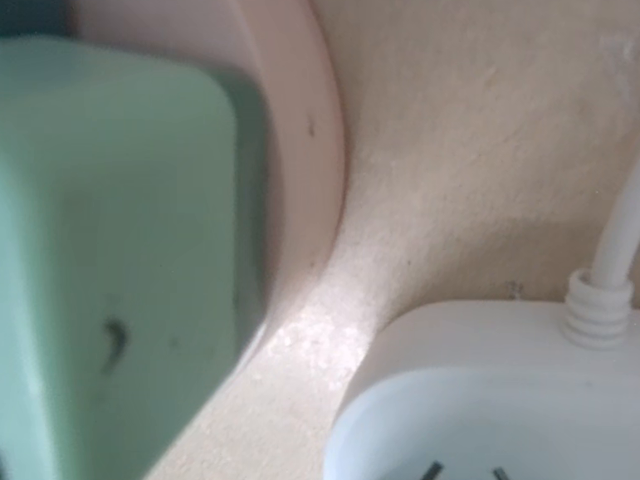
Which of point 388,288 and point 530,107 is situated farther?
point 388,288

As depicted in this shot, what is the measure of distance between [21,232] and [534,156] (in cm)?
8.3

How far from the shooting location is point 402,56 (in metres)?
0.104

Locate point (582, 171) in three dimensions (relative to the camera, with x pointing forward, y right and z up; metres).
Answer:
(0.099, 0.049, 0.012)

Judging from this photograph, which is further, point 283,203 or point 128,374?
point 283,203

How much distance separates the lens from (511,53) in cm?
9.8

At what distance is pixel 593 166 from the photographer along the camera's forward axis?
9.8 centimetres

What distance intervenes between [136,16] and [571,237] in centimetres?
7.8

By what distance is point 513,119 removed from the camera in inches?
3.95

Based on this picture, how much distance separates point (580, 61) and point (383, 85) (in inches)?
1.40

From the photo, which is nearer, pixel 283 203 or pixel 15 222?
pixel 15 222

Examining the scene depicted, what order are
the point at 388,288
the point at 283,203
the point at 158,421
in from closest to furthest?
the point at 158,421 → the point at 283,203 → the point at 388,288

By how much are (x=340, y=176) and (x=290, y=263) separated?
0.022 metres

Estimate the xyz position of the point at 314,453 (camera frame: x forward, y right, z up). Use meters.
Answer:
(0.140, -0.001, -0.050)

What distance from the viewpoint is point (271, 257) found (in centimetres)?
9.2

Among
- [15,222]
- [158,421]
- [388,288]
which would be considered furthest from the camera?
[388,288]

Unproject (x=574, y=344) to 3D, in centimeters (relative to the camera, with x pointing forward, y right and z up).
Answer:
(9.1, 4.5, -1.7)

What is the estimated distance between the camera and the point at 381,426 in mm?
94

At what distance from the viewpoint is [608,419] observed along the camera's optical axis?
3.20 inches

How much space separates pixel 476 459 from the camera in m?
0.089

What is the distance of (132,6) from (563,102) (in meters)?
0.068

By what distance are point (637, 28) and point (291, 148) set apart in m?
0.061

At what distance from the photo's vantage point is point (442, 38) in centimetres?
10.1
